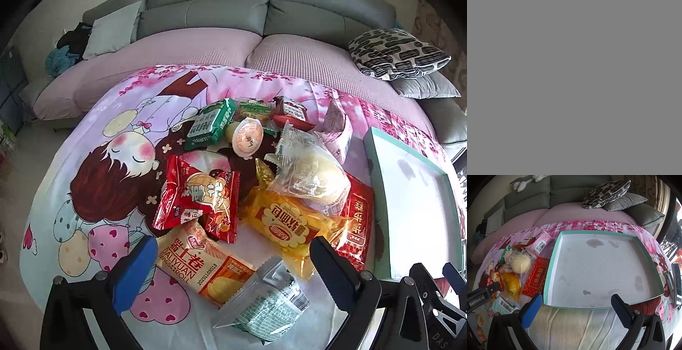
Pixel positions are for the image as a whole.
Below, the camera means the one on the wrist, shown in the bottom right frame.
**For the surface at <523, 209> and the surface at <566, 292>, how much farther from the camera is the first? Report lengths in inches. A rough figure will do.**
19 inches

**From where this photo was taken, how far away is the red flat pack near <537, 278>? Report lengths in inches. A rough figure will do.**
7 inches

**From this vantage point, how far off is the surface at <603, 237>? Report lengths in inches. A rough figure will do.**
10 inches

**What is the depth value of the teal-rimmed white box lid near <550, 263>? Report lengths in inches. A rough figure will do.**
7 inches

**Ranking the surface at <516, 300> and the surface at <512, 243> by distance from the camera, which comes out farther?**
the surface at <512, 243>

